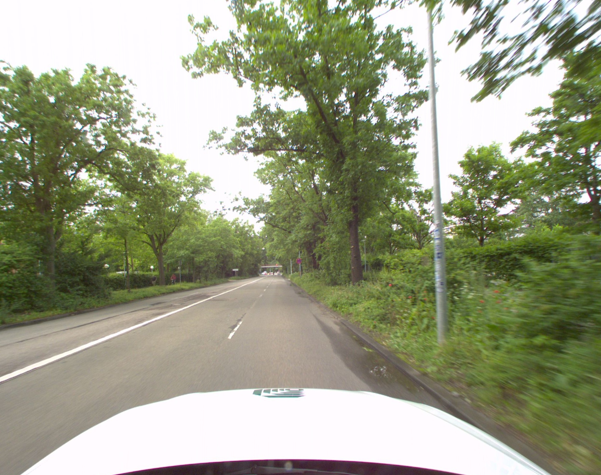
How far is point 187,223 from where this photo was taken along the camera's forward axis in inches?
1373

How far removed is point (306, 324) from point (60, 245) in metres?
15.2

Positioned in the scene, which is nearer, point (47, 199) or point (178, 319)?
point (178, 319)

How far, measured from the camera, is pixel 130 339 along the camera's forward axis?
6.90 m

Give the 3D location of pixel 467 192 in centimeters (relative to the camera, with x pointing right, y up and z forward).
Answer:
(1050, 274, 2133)

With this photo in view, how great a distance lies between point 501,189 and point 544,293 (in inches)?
798

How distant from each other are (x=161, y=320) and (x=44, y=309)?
8.41 metres

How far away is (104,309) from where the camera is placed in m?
15.9

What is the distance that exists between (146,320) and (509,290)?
31.5ft

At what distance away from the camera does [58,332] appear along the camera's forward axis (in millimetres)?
8221

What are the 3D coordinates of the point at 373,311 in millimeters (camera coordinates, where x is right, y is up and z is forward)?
(1697, -1729, 7381)

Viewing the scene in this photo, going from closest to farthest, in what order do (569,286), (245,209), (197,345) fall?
1. (569,286)
2. (197,345)
3. (245,209)

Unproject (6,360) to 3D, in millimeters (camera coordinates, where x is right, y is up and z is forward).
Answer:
(-5538, -2262, 5171)

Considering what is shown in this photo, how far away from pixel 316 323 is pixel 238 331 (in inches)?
93.0

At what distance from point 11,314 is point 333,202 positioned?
46.0 feet

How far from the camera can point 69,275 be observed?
1581 centimetres

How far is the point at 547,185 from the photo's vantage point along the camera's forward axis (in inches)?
571

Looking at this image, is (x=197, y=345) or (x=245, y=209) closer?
(x=197, y=345)

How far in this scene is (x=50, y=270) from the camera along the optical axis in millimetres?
15002

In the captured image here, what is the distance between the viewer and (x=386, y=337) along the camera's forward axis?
6303 millimetres

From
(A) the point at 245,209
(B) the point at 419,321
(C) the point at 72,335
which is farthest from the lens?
(A) the point at 245,209

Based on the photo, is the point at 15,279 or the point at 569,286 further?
the point at 15,279

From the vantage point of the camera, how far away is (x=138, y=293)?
886 inches
